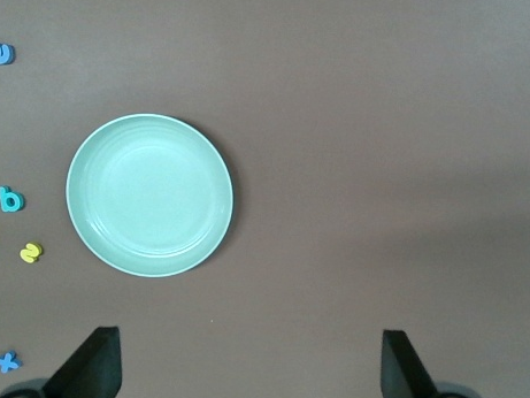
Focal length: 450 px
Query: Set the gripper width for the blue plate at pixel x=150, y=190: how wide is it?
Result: about 19.6 centimetres
